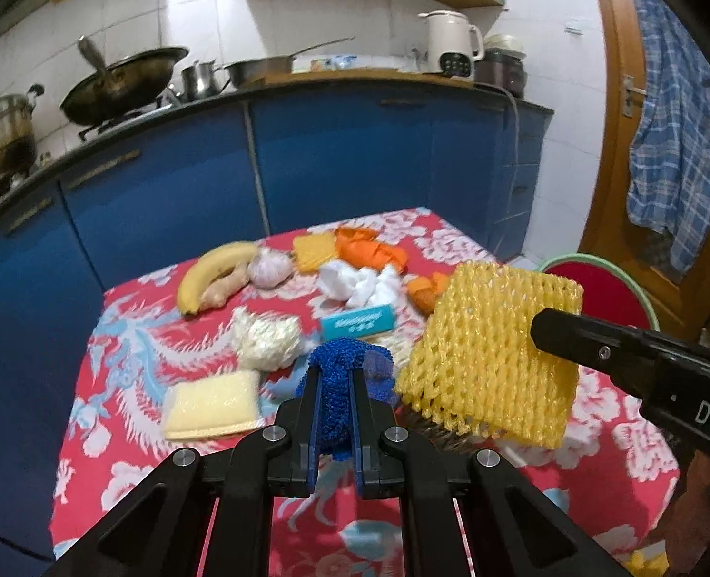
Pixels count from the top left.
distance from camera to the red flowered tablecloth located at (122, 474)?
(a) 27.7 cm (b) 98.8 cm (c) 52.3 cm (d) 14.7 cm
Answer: (d) 14.7 cm
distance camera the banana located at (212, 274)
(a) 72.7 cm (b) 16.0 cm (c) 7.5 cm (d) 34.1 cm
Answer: (d) 34.1 cm
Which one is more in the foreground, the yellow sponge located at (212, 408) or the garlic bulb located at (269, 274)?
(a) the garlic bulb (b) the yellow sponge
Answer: (b) the yellow sponge
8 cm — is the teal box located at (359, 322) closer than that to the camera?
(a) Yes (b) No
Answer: (b) No
